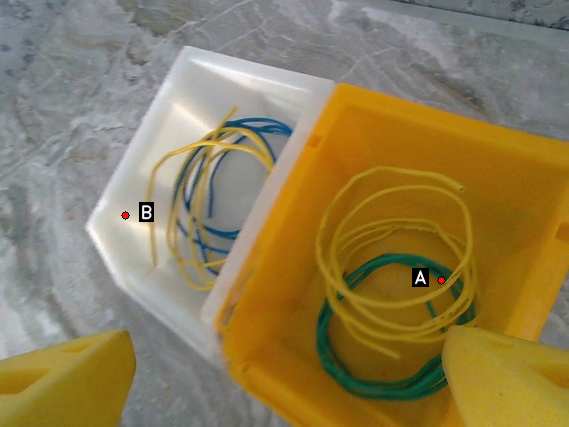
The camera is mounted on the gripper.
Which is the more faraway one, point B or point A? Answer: point B
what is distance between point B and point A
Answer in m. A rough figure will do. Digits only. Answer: 0.21
